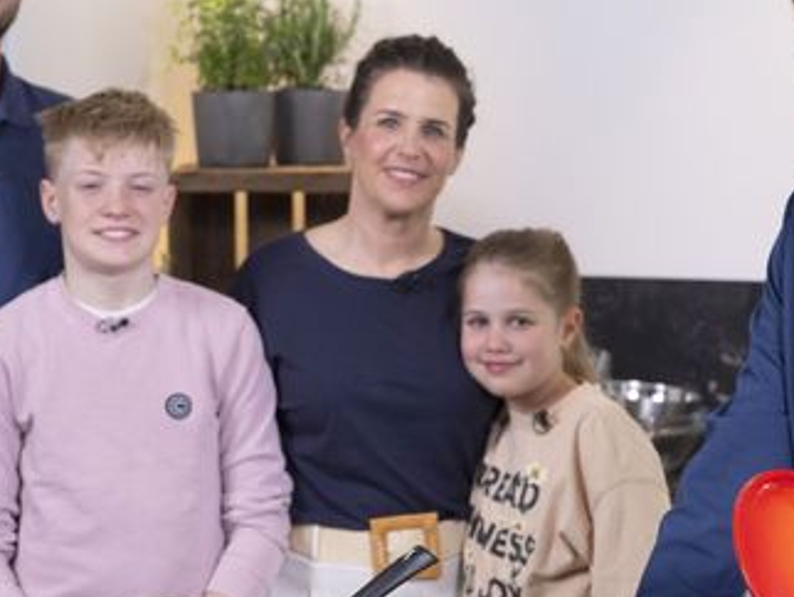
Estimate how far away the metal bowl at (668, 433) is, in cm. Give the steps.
Edge pixels: (604, 382), (675, 481)
Real span ≈ 20.3 cm
Span in pixels = sqrt((675 - 604)^2 + (481 - 382)^2) = 122 px
Focal length ≈ 2230 px
Depth = focal length * real span / span in pixels = 2230 * 20.3 / 122 = 371.1 cm
